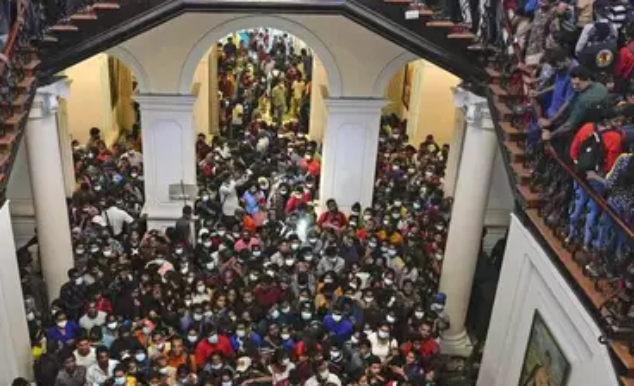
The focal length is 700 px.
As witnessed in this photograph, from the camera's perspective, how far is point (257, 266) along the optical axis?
9.64 metres

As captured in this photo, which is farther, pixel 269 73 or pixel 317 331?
pixel 269 73

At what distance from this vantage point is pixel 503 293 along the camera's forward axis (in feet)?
27.2

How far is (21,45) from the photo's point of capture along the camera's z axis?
837 centimetres

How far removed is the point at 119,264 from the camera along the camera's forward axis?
32.9 ft

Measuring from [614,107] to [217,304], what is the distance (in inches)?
196

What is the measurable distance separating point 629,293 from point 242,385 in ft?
12.6

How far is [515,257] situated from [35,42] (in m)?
6.32

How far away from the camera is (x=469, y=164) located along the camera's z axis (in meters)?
10.0

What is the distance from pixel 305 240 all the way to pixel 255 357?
12.2 ft

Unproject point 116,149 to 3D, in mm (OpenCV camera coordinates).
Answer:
(-4380, -956, 14883)

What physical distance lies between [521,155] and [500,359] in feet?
7.79

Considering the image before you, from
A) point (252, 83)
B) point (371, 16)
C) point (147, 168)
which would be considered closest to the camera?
point (371, 16)

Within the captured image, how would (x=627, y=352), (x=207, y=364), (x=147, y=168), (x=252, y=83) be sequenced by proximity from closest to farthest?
(x=627, y=352) → (x=207, y=364) → (x=147, y=168) → (x=252, y=83)

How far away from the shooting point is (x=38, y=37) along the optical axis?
28.0 feet

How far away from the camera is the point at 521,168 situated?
25.7ft

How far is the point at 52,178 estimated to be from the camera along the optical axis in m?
9.71

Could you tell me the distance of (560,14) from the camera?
24.7ft

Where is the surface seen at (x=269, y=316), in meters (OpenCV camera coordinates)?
(-0.59, 1.52, 8.65)

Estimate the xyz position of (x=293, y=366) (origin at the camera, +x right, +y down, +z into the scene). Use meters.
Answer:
(-0.28, 1.97, 8.03)

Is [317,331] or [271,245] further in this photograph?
[271,245]

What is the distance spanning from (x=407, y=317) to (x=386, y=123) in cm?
759

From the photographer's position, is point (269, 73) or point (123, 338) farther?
point (269, 73)
